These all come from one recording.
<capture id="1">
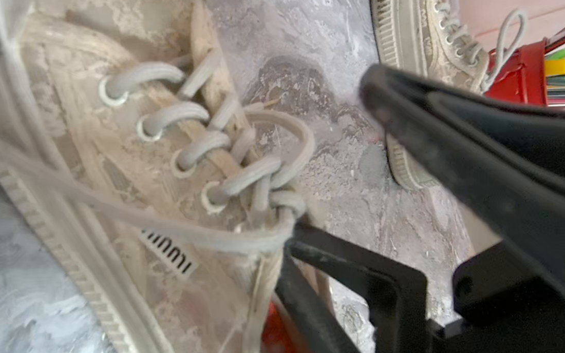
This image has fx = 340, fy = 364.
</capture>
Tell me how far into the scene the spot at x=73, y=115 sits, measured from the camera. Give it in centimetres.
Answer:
10.1
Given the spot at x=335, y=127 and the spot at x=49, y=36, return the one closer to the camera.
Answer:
spot at x=49, y=36
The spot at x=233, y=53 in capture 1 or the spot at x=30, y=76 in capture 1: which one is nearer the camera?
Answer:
spot at x=30, y=76 in capture 1
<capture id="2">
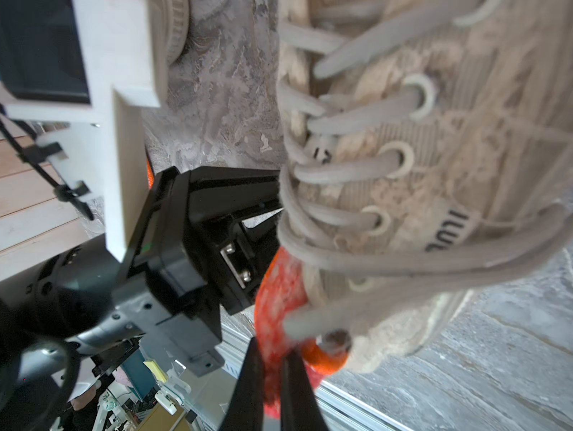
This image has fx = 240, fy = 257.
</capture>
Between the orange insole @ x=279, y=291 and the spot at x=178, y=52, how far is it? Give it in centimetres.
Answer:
20.9
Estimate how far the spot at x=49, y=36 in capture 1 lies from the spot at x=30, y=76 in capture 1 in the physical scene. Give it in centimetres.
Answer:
1.3
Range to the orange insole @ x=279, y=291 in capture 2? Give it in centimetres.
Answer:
7.1
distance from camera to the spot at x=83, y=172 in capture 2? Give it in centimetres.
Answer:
9.9
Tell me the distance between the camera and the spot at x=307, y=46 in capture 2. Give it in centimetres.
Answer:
6.9
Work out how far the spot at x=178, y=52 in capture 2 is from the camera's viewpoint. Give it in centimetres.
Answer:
19.2
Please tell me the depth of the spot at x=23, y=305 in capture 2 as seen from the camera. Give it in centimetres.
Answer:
10.0
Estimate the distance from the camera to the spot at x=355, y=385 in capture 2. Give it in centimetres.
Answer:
27.1
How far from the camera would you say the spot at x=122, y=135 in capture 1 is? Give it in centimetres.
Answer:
10.8
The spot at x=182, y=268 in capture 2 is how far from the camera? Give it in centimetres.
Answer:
8.4
